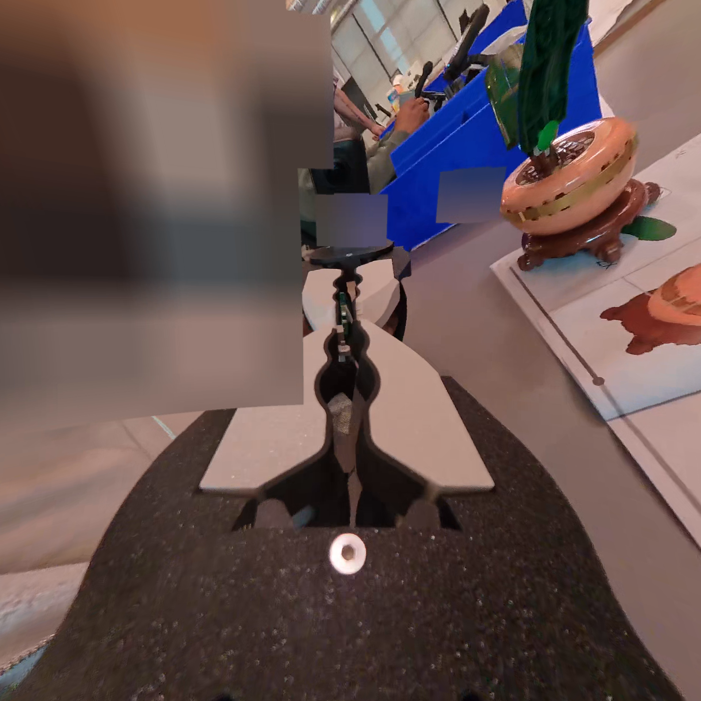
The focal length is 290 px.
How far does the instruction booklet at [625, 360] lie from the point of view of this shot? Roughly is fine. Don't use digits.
fifteen centimetres
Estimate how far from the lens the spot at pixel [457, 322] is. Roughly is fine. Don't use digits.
twenty-eight centimetres
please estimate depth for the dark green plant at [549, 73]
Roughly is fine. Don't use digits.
sixteen centimetres
